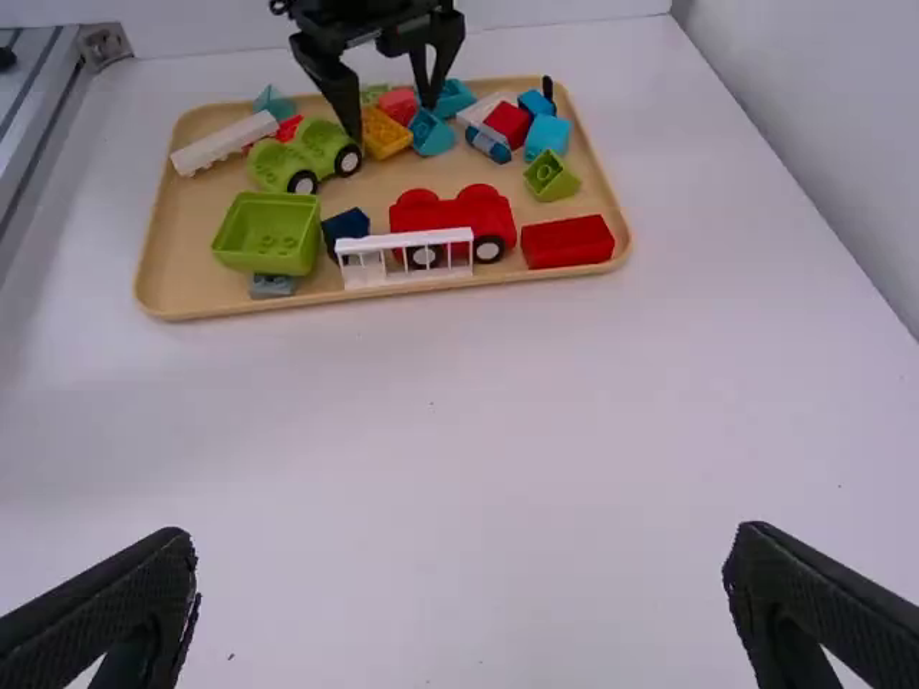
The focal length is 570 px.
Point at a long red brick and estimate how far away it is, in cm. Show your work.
Position in the image: (567, 241)
Opposite edges: (523, 250), (614, 236)
Span in the image = sqrt((614 - 523)**2 + (250 - 236)**2) = 92 px
True span ~ 6.9 cm
Distance from the camera = focal length * true span / span in the image = 570 * 6.9 / 92 = 42.8 cm
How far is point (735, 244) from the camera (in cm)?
45.5
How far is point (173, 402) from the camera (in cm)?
37.1
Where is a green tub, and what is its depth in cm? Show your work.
Position in the image: (269, 231)
Opposite edges: (218, 230), (323, 238)
Span in the image = sqrt((323 - 218)**2 + (238 - 230)**2) = 105 px
True span ~ 7.4 cm
Distance from the camera = focal length * true span / span in the image = 570 * 7.4 / 105 = 40.2 cm
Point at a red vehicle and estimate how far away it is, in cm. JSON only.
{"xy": [453, 214], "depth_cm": 42.9}
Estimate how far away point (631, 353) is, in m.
0.393
